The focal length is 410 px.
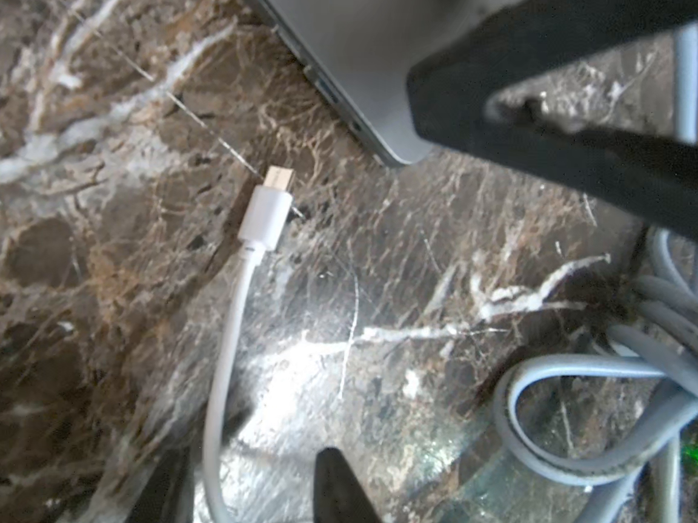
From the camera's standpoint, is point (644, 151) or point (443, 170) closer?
point (644, 151)

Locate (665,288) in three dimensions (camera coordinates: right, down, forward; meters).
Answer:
(0.119, 0.009, 0.195)

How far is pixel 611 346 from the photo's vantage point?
21.1 centimetres

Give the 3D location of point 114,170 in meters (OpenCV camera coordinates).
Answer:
(-0.057, -0.021, 0.089)

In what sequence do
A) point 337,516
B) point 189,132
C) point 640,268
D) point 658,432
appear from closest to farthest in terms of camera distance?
point 337,516 < point 189,132 < point 658,432 < point 640,268

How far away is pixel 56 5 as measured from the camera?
0.260 ft

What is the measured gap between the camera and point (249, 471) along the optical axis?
4.50 inches

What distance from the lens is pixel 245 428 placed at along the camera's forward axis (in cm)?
11.3

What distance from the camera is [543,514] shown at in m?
0.19

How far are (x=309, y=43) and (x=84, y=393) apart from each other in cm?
10.1

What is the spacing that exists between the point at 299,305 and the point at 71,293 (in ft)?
0.20

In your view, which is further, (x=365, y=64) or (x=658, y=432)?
(x=658, y=432)

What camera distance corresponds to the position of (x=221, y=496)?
4.08 inches

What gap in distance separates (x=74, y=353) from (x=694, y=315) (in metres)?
0.21

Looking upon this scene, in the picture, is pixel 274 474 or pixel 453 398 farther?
pixel 453 398

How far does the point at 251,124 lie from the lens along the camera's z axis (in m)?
0.11

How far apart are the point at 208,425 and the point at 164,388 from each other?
1.5cm

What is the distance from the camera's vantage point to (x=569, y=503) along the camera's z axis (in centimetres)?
20.3

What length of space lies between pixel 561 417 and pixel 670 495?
0.08 meters

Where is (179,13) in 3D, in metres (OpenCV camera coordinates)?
(-0.044, -0.061, 0.096)

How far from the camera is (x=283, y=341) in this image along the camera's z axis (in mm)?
119

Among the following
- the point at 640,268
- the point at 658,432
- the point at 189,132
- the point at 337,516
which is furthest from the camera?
the point at 640,268

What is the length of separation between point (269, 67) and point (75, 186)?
0.202 ft
